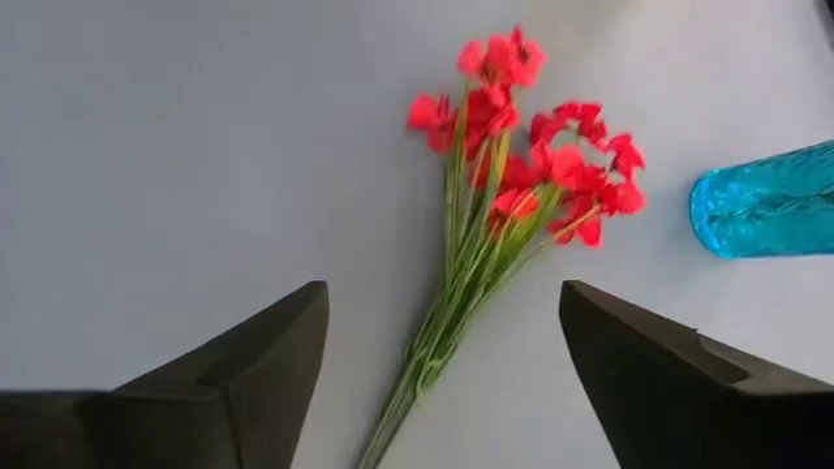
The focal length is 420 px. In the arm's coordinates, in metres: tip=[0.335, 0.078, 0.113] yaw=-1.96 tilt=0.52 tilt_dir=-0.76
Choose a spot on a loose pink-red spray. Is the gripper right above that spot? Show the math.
Loose pink-red spray: at (568, 167)
Going straight down, the gripper lands at: (389, 293)
Gap right in the image ≈ 0.088 m
Gap up in the image ≈ 0.064 m
Image right, in the arm's axes = (cos(yaw), sin(yaw)) = (cos(-1.96), sin(-1.96)) = (-0.379, -0.925)
Image up, in the arm's axes = (-sin(yaw), cos(yaw)) = (0.925, -0.379)
Move = gap right × image right + gap up × image up = 0.088 × (-0.379, -0.925) + 0.064 × (0.925, -0.379) = (0.026, -0.106) m
Goal = tip + move = (0.335, 0.078) + (0.026, -0.106) = (0.361, -0.028) m
Distance to move = √(0.026² + (-0.106)²) = 0.109 m
Lined up (within 0.02 m)? 0.109 ≥ 0.02, so no
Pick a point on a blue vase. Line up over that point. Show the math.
Blue vase: at (762, 202)
Going straight down, the gripper lands at: (389, 293)
Gap right in the image ≈ 0.215 m
Gap up in the image ≈ 0.051 m
Image right, in the arm's axes = (cos(yaw), sin(yaw)) = (cos(-1.96), sin(-1.96)) = (-0.379, -0.925)
Image up, in the arm's axes = (-sin(yaw), cos(yaw)) = (0.925, -0.379)
Move = gap right × image right + gap up × image up = 0.215 × (-0.379, -0.925) + 0.051 × (0.925, -0.379) = (-0.034, -0.218) m
Goal = tip + move = (0.335, 0.078) + (-0.034, -0.218) = (0.301, -0.140) m
Distance to move = √((-0.034)² + (-0.218)²) = 0.221 m
Lined up already (within 0.02 m)? 0.221 ≥ 0.02, so no
